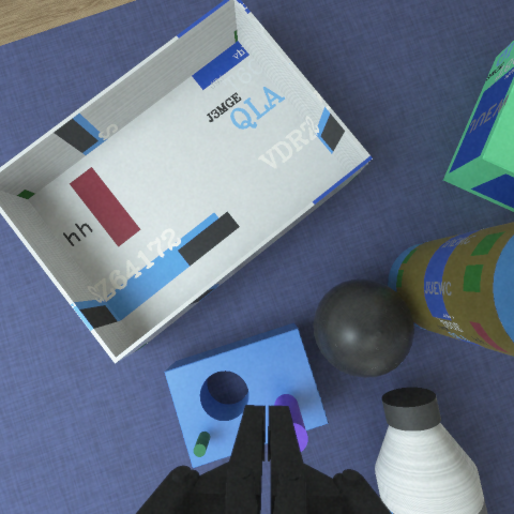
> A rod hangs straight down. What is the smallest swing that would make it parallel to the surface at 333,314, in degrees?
37 deg
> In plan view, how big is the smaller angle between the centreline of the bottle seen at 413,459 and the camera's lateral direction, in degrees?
79 deg
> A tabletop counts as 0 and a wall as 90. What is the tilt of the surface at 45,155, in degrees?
90 deg
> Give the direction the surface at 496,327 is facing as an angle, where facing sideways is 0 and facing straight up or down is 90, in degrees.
0 deg
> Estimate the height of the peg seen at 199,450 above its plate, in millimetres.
16 millimeters
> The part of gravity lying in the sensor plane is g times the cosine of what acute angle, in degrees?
86 deg
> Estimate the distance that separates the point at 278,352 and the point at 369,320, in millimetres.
58 millimeters
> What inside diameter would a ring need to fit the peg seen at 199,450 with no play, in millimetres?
7 millimeters
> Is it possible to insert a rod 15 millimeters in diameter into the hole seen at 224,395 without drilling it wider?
yes
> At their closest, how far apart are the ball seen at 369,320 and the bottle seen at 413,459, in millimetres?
17 millimeters
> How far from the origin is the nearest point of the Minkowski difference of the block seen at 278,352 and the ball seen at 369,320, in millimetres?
8 millimeters
